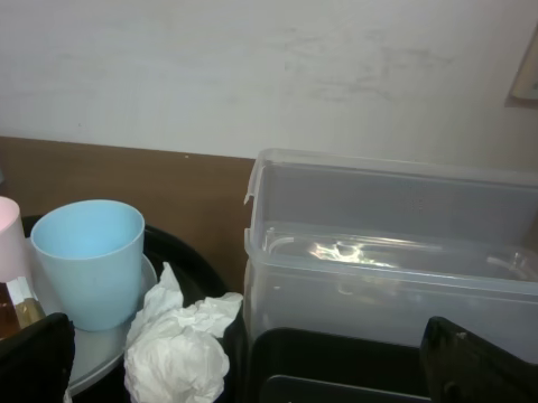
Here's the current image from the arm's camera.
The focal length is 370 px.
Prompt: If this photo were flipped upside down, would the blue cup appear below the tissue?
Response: yes

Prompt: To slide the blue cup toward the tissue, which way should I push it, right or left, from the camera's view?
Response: right

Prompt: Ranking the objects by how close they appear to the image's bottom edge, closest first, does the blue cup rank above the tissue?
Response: no

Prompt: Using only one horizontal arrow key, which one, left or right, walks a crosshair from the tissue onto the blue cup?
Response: left

